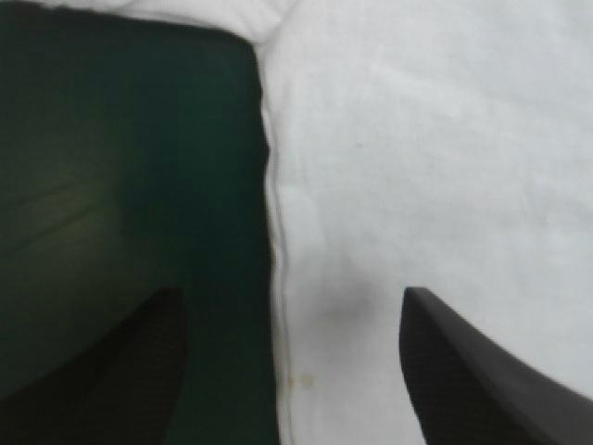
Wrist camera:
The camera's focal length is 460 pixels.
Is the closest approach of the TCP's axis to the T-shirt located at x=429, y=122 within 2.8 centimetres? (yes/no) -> no
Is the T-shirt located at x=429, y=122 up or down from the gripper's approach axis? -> up
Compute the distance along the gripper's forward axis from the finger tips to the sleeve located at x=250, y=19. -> 33 millimetres
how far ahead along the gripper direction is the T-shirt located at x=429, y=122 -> 33 millimetres
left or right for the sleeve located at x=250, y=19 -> left
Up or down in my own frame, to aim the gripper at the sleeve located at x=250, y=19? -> up
